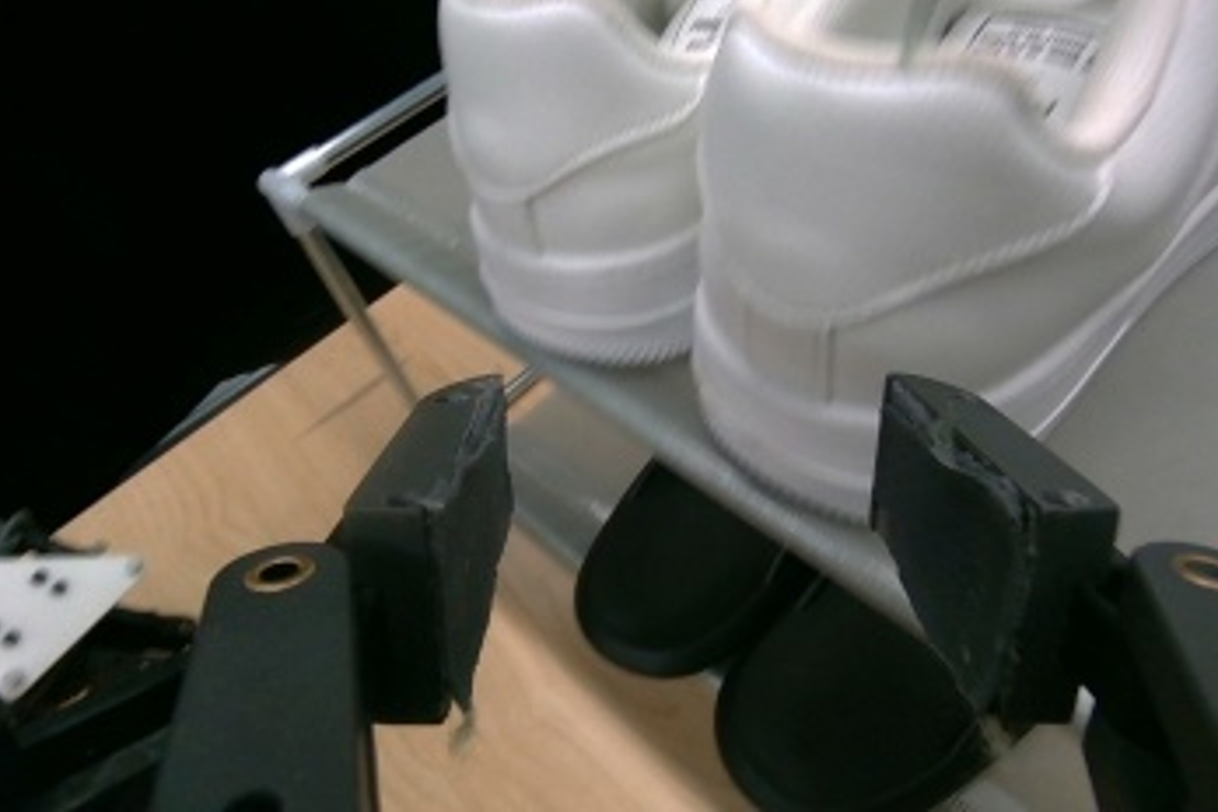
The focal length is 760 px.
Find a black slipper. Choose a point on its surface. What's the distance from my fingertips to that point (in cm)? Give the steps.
Where the fingertips would meet: at (691, 435), depth ≈ 11.2 cm
Black slipper: at (687, 579), depth ≈ 34.0 cm
Ahead = object depth − fingertip depth = 34.0 − 11.2 = 22.8 cm
Right of the fingertips ≈ 1.6 cm
Down from the fingertips ≈ 7.8 cm
Total distance = √(ahead² + right² + down²) = √(22.8² + 1.6² + 7.8²) = 24.2 cm
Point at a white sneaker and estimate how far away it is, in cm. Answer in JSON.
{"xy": [579, 50], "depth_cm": 16.3}
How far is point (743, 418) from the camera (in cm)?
17.7
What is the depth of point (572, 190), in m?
0.182
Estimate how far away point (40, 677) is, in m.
0.260
